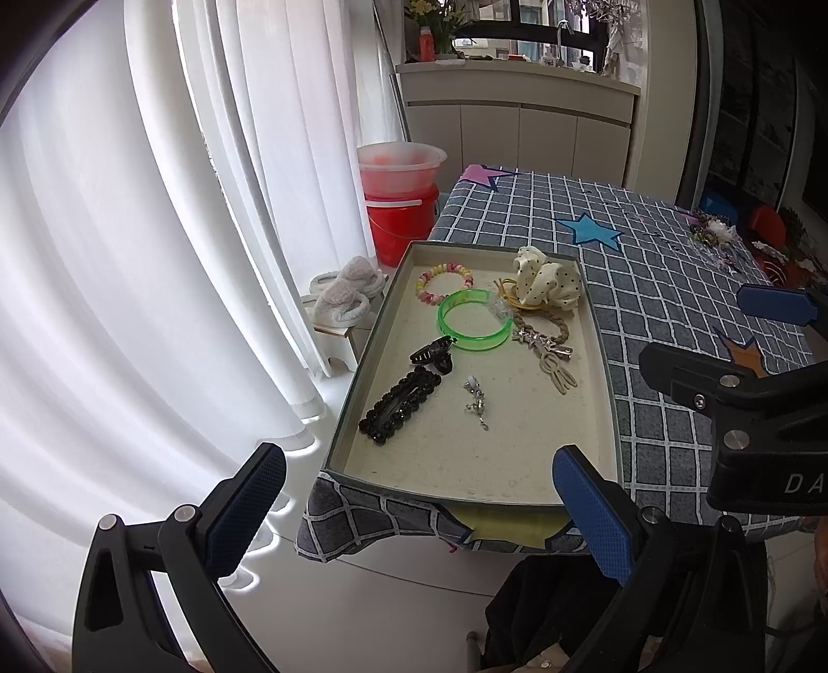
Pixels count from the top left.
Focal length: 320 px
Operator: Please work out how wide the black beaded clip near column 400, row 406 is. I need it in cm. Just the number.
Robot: 2.7
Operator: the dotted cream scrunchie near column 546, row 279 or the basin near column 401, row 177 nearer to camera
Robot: dotted cream scrunchie
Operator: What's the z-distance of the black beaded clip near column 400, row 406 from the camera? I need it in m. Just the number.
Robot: 0.259
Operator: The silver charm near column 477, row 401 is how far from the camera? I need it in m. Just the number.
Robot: 0.261
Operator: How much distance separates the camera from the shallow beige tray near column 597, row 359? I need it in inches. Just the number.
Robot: 10.2
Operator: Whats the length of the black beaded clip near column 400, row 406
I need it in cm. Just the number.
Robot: 7.8
